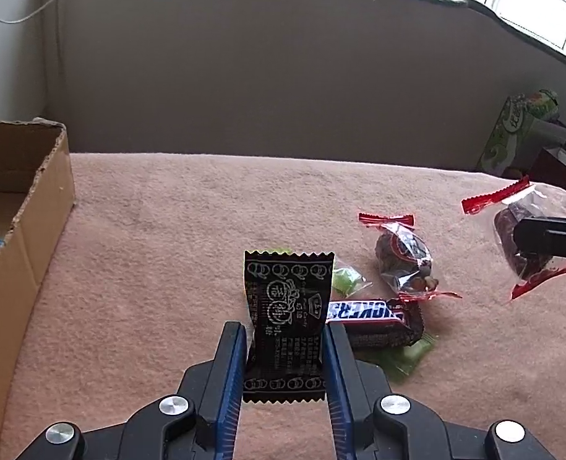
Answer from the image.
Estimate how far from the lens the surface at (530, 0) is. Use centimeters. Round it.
137
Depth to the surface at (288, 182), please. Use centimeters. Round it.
33
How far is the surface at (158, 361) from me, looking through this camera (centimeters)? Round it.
19
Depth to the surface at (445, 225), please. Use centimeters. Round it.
33
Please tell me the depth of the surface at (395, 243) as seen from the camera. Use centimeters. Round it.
26
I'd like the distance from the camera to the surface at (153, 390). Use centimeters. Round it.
17
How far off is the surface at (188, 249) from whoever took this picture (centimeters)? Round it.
25
